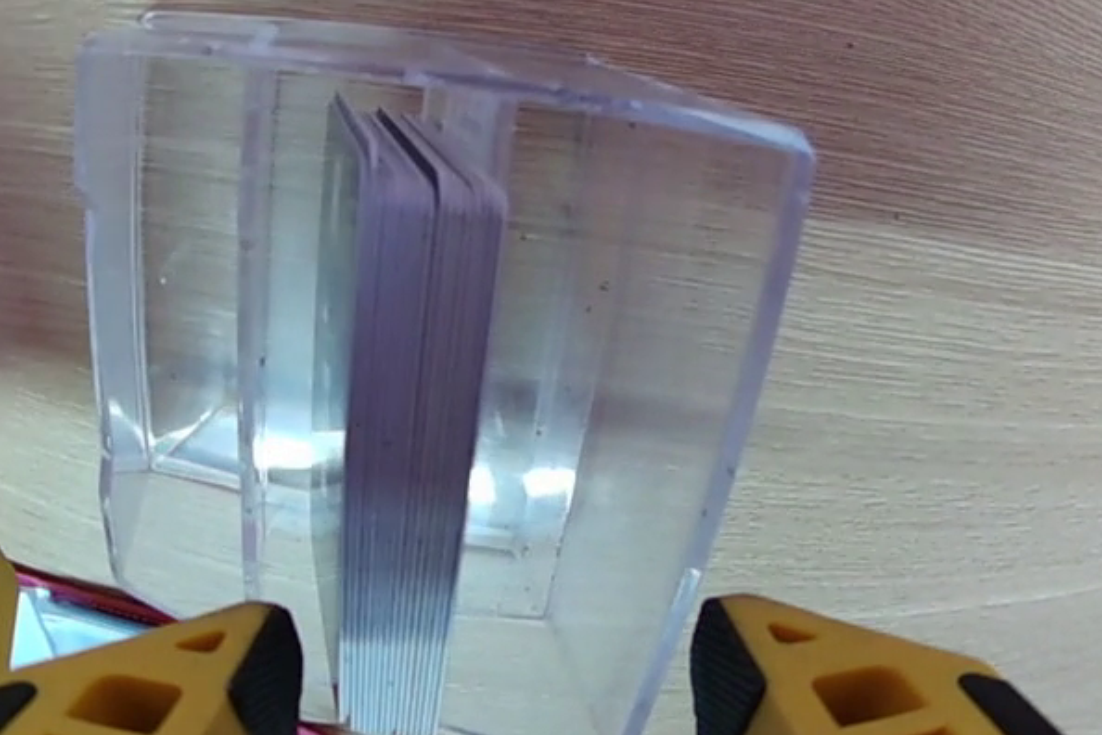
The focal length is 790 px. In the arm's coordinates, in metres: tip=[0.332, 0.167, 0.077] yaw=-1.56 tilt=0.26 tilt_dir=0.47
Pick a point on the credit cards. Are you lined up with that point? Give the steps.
Credit cards: at (414, 412)
Spot straight below the gripper: (540, 411)
Error right in the picture ≈ -0.011 m
Error up in the picture ≈ 0.031 m
Picture right, in the arm's axes = (cos(yaw), sin(yaw)) = (cos(-1.56), sin(-1.56)) = (0.011, -1.000)
Picture up, in the arm's axes = (-sin(yaw), cos(yaw)) = (1.000, 0.011)
Move = error right · picture right + error up · picture up = -0.011 · (0.011, -1.000) + 0.031 · (1.000, 0.011) = (0.031, 0.011) m
Goal = tip + move = (0.332, 0.167) + (0.031, 0.011) = (0.363, 0.178) m
Length of the move = √(0.031² + 0.011²) = 0.033 m
Lined up (within 0.02 m)? 0.033 ≥ 0.02, so no
